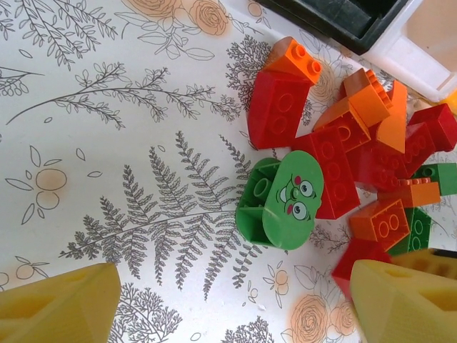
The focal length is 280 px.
Prompt: If the camera had to dodge the black container located at (354, 23), which way should it dodge, left or right?
Response: left

Prompt: Pushed sideways the short way to the frame's border, which border does the black container located at (354, 23) hit, right or left?
Response: right

